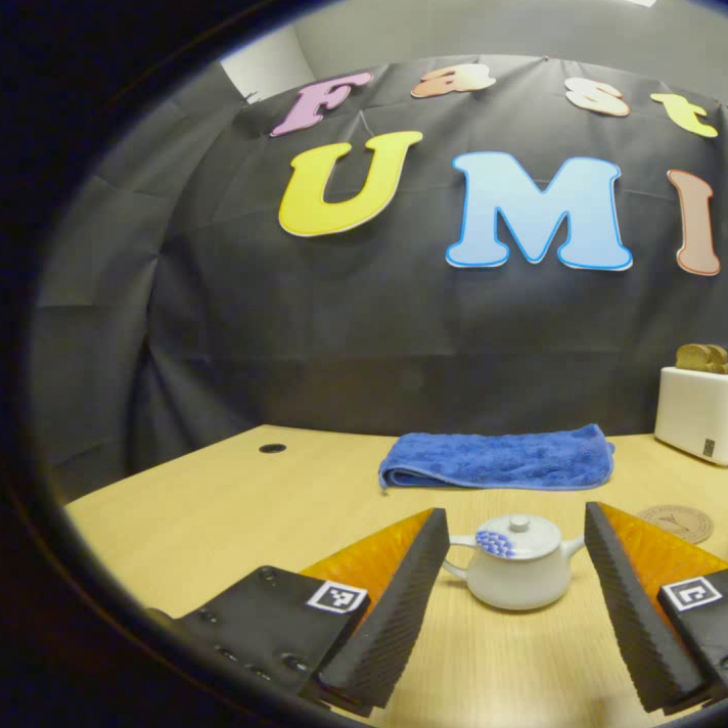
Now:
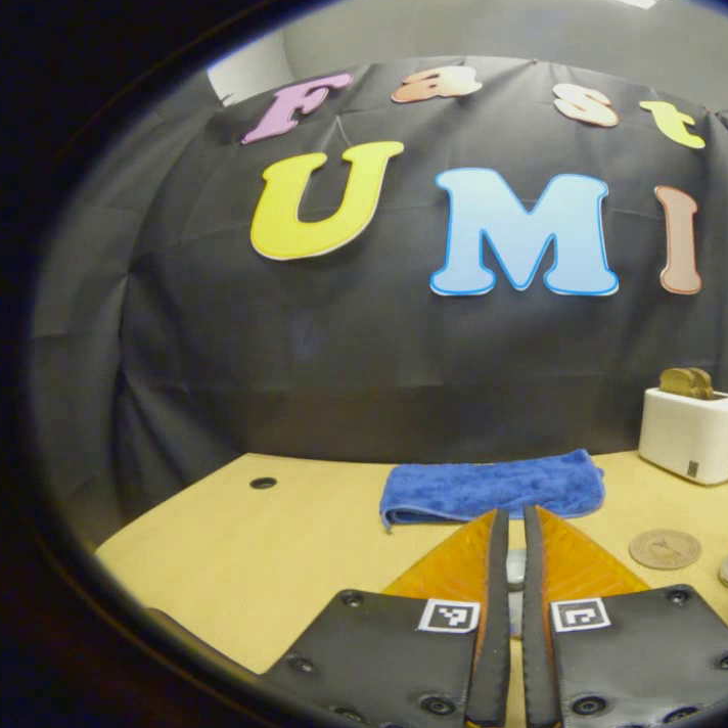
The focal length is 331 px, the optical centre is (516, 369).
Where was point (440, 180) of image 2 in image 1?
[457, 163]
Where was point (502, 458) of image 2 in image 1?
[514, 434]
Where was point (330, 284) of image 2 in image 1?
[351, 259]
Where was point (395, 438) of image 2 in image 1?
[409, 410]
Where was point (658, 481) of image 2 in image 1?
[673, 460]
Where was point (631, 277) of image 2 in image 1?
[646, 255]
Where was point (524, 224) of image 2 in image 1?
[537, 202]
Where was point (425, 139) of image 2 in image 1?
[443, 128]
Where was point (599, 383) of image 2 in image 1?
[615, 360]
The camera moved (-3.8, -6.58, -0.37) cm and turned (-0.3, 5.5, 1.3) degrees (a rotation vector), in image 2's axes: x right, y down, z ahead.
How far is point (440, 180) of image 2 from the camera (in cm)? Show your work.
Match in image 1: (457, 163)
Lens distortion: too large to triangulate
Estimated depth ~ 59.2 cm
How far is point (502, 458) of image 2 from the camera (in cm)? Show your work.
Match in image 1: (514, 434)
Lens distortion: too large to triangulate
Estimated depth ~ 70.2 cm
